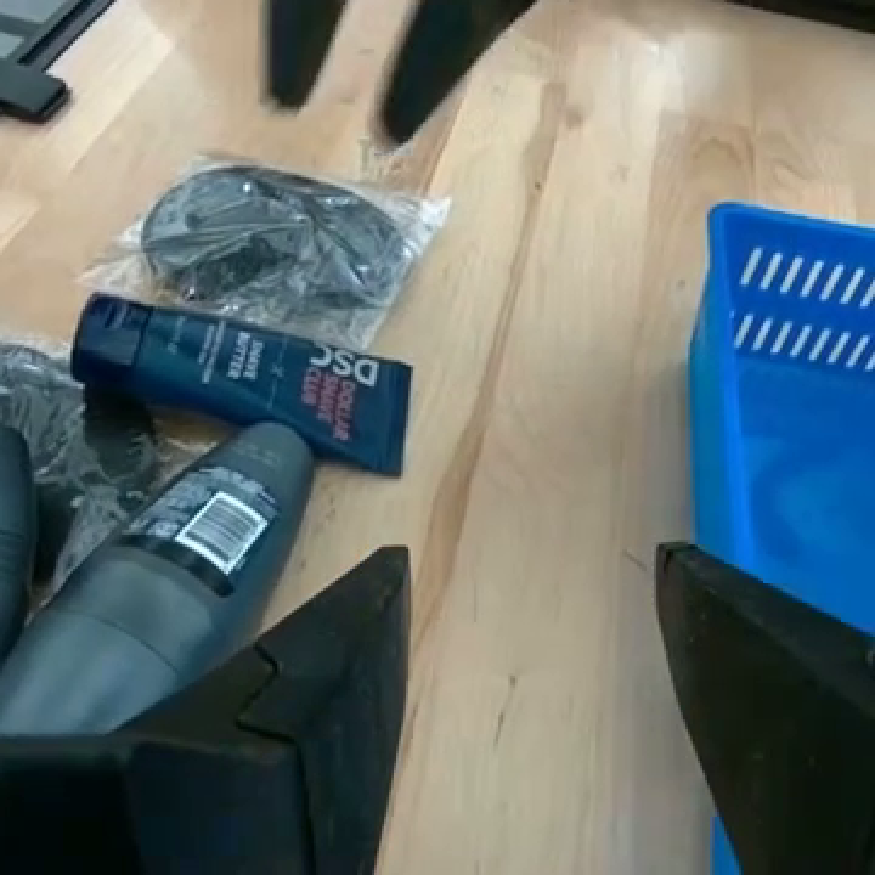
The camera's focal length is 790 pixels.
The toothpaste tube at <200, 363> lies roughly 15.9 centimetres from the fingertips.
